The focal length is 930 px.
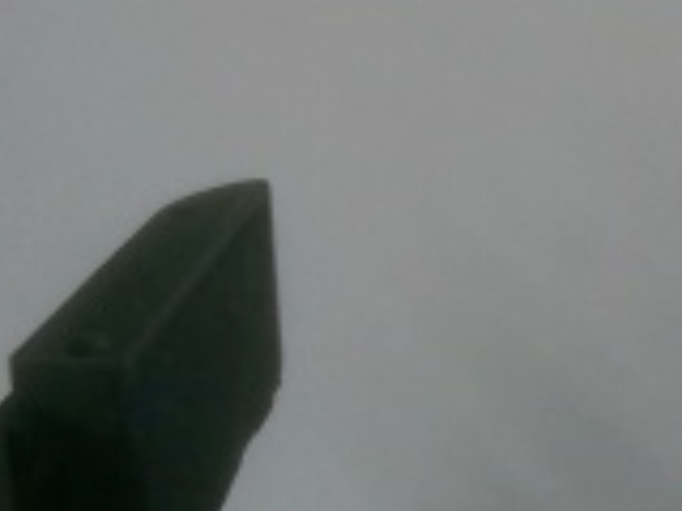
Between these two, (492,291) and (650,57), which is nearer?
(492,291)

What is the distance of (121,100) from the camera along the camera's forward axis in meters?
0.249

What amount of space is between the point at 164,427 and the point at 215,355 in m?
0.011

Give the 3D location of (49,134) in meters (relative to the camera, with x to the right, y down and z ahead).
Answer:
(-0.072, -0.031, 0.246)

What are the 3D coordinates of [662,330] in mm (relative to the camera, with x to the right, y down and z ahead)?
(66, 16, 185)

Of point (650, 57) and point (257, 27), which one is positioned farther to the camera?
point (257, 27)

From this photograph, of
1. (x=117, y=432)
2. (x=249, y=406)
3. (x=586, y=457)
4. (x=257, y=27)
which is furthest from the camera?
(x=257, y=27)

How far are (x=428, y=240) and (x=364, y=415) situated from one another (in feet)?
0.138

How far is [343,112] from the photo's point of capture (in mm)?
232

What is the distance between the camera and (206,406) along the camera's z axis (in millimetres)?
83

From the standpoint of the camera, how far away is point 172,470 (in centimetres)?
7.6

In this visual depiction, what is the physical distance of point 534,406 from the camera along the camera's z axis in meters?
0.182

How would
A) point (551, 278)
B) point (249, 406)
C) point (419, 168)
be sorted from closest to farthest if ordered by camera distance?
point (249, 406), point (551, 278), point (419, 168)

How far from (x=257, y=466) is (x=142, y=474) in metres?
0.118

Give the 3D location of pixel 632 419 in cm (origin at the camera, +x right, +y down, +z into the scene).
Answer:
(5.7, 3.2, 17.6)

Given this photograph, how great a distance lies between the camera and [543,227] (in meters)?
0.203

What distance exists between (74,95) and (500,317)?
0.129m

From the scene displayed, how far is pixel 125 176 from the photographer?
234 mm

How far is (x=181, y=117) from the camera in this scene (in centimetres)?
24.1

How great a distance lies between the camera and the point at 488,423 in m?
0.182

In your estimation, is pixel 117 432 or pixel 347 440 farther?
pixel 347 440

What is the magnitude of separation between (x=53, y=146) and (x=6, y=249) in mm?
30
